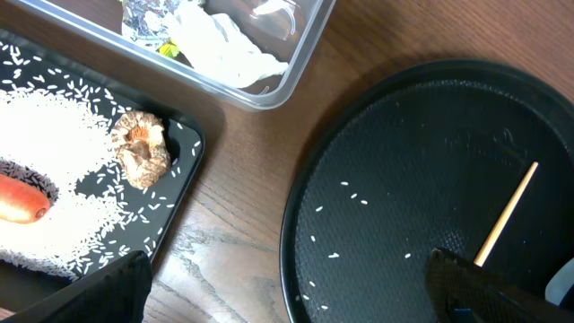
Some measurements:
### How much is the distance from the spot at pixel (149,65) to the spot at pixel (200,239) in cm?
About 16.4 cm.

### How much is the distance from the spot at pixel (282,249) to the spot at pixel (369,75) in cm?
About 18.8 cm.

### How much is the distance from the spot at pixel (369,221) to the spot at pixel (443,67) in cm?
About 16.9 cm.

### Along the viewing direction, how far away is the spot at pixel (200,239) in cm?
About 26.6 cm.

